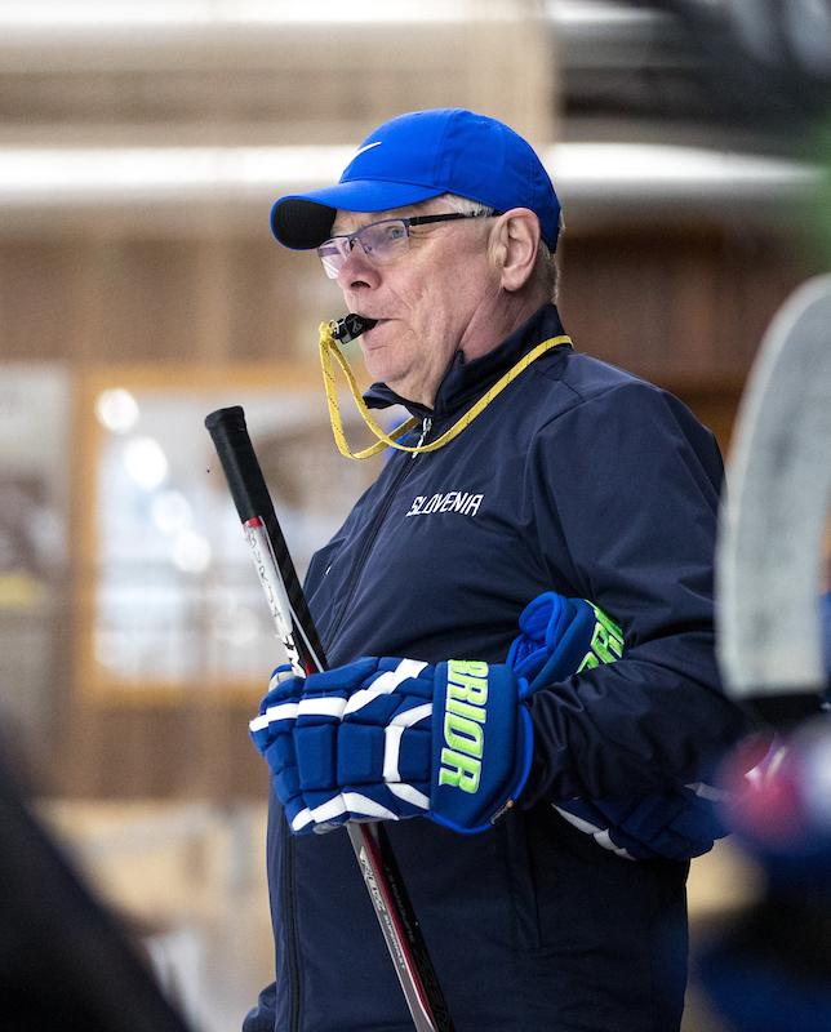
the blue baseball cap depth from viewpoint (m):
2.1
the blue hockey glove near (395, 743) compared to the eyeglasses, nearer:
blue hockey glove
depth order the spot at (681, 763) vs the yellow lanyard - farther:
yellow lanyard
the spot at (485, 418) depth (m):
2.0
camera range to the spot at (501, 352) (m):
2.1
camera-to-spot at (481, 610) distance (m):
1.9
